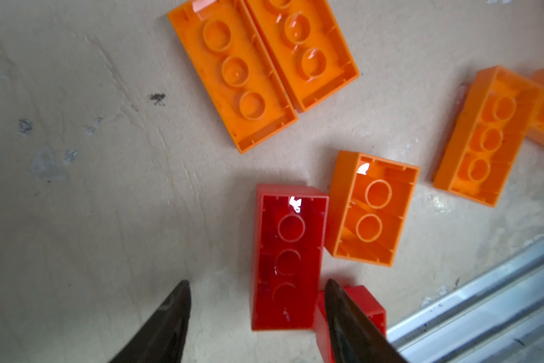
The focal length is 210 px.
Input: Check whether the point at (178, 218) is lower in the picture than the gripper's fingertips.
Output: no
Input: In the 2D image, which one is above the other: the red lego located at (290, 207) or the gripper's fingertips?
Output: the red lego located at (290, 207)
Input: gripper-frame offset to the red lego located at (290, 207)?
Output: 1.7 centimetres right, 2.9 centimetres up and 1.9 centimetres forward
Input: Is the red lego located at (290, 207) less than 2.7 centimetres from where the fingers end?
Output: no
